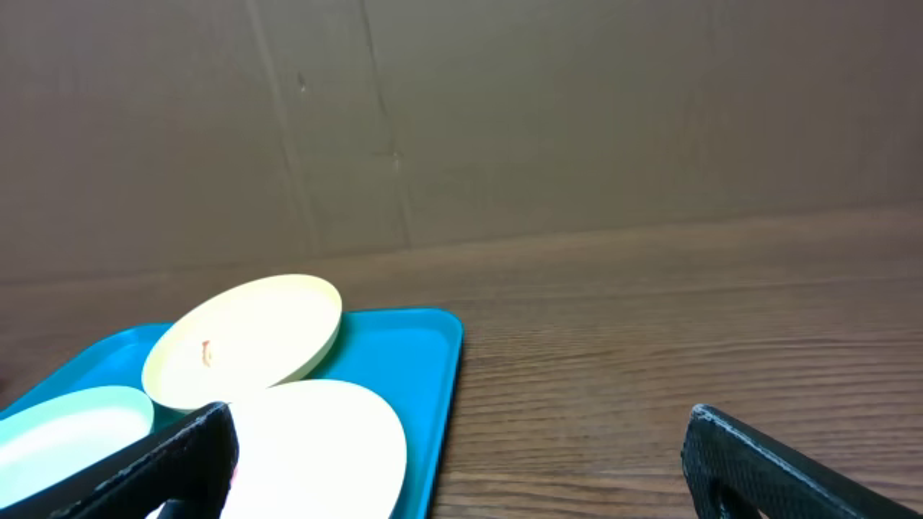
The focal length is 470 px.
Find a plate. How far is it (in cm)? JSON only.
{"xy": [254, 338], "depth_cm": 47.2}
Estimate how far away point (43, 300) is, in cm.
69.2
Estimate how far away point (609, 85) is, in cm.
52.4
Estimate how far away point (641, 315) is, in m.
0.425
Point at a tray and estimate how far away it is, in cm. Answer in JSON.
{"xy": [395, 352], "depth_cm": 43.1}
